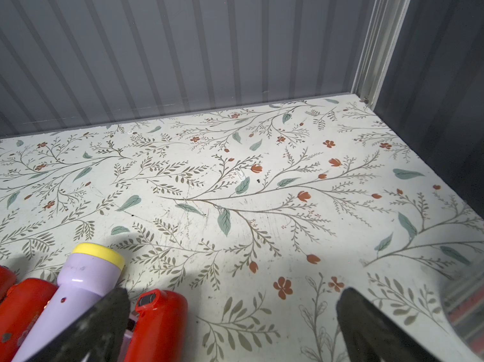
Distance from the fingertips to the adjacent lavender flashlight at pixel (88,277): 15 cm.
